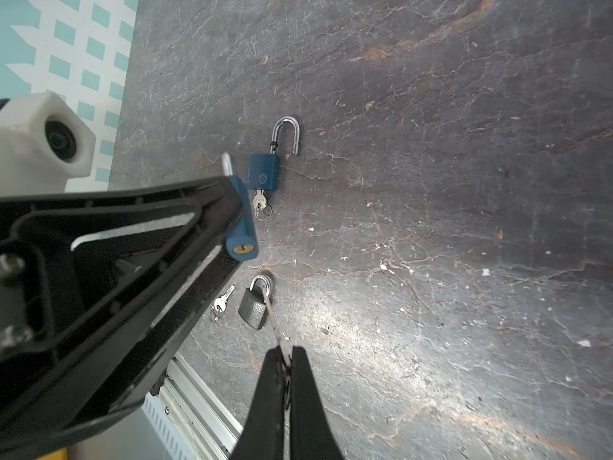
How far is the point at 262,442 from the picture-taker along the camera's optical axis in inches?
2.28

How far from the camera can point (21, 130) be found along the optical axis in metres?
0.100

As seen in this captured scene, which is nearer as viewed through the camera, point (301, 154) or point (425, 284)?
point (425, 284)

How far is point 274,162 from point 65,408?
227 mm

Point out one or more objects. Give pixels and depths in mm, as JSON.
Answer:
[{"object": "key", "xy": [275, 319], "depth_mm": 265}, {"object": "keyhole", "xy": [242, 250], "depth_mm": 101}]

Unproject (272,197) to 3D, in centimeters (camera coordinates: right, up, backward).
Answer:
(-3.7, 3.3, -27.2)

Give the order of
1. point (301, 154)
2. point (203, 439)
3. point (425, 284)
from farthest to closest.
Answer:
1. point (203, 439)
2. point (301, 154)
3. point (425, 284)

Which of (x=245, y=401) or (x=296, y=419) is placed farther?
(x=245, y=401)

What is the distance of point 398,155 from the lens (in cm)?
20.6

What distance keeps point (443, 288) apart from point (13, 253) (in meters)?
0.219

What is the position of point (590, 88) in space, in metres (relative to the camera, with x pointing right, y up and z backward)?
(0.158, 0.074, -0.154)

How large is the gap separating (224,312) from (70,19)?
606 mm

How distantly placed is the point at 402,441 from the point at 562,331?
125mm

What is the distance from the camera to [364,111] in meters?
0.221

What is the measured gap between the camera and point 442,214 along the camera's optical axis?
19.0 centimetres

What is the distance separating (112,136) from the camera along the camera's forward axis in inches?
21.94

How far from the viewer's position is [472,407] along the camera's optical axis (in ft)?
0.590

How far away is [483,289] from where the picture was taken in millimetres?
178
